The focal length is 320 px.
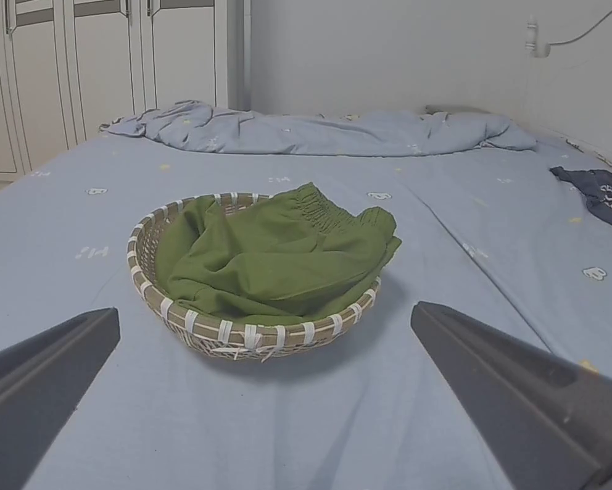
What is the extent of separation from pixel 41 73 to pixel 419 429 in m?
1.867

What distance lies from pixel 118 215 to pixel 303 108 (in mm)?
1536

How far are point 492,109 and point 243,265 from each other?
6.770 feet

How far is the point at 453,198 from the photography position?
0.687m

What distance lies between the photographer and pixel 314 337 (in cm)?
27.8

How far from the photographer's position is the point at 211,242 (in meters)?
0.315

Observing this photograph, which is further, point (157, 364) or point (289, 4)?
point (289, 4)

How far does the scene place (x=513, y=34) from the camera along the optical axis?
4.461ft

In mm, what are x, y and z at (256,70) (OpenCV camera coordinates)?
(-279, -1017, 1658)

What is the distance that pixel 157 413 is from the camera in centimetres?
26.0

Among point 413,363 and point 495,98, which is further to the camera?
point 495,98

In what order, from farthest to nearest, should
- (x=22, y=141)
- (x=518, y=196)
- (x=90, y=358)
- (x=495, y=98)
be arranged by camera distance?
1. (x=495, y=98)
2. (x=22, y=141)
3. (x=518, y=196)
4. (x=90, y=358)

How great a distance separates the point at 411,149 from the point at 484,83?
1422 millimetres

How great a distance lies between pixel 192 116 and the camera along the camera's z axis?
97.4 centimetres

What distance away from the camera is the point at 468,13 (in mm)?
1577

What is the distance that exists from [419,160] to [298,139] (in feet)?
1.219

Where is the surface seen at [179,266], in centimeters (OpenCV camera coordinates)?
(-11.5, 2.3, 28.4)

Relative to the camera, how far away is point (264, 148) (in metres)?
0.880

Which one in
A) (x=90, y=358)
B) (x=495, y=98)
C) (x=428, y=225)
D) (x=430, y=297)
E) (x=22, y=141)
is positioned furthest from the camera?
(x=495, y=98)

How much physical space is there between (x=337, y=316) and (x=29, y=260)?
456 millimetres

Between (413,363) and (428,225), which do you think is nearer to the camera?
(413,363)

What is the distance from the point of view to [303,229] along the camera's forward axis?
1.325 ft

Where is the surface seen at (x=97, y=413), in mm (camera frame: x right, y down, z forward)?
(-177, 163, 244)
